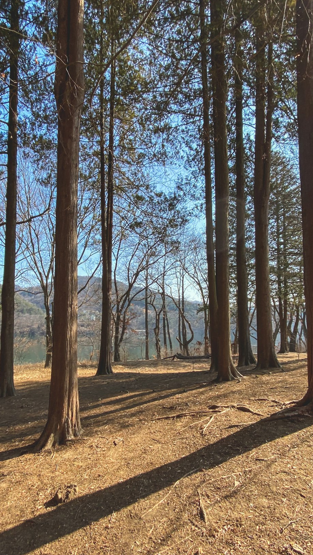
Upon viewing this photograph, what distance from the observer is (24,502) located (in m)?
2.73

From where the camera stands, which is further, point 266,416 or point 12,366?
point 12,366

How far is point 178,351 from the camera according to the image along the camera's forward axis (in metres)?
30.9

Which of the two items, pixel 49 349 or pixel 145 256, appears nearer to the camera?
pixel 49 349

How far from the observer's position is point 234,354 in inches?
683

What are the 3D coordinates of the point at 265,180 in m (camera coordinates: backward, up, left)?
(-7.75, 2.51, -2.79)

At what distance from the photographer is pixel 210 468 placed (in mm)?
2823

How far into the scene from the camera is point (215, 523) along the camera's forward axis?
216 centimetres

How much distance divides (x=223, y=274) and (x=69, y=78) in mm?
4240

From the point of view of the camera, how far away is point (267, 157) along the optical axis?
782cm

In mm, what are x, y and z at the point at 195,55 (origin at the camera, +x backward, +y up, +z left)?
(-4947, 3744, -657)

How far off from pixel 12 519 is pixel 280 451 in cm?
237

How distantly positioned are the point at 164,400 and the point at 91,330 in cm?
1880

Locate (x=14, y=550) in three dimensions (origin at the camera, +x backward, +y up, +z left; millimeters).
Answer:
(-2205, -1904, 997)

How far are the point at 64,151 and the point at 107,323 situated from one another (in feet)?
21.3

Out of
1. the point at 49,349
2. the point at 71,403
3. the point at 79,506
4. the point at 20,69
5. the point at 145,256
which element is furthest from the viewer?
the point at 145,256

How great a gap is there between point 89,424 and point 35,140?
21.3ft

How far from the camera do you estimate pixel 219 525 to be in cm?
214

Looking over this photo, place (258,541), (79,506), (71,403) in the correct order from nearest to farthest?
1. (258,541)
2. (79,506)
3. (71,403)

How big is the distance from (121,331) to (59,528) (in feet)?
62.3

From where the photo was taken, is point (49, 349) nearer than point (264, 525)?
No

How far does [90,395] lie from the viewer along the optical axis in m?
6.42

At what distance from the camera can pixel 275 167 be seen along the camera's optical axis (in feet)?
44.8
